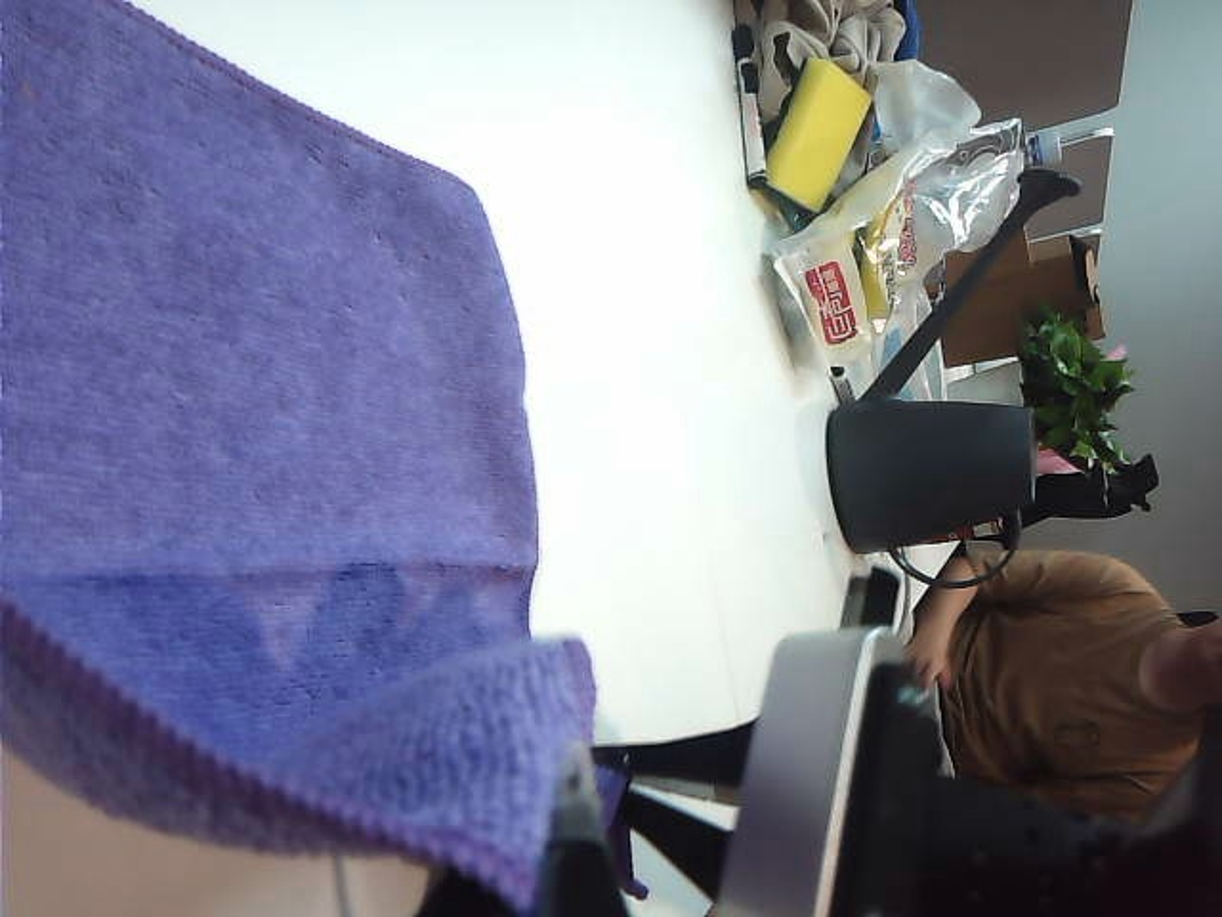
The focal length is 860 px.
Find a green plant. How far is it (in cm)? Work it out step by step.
Position in the image: (1075, 386)
Endpoints: (1068, 458), (1079, 328)
Size in the image = sqrt((1079 - 1068)^2 + (458 - 328)^2) = 130 px
Actual size: about 20.7 cm
Distance = focal length * actual size / size in the image = 860 * 20.7 / 130 = 136.9 cm
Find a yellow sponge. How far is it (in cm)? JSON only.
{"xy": [829, 106], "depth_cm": 70.1}
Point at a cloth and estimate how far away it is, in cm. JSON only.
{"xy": [270, 535], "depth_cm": 25.1}
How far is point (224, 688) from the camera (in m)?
0.231
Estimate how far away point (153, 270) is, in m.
0.234
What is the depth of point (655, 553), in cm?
46.9
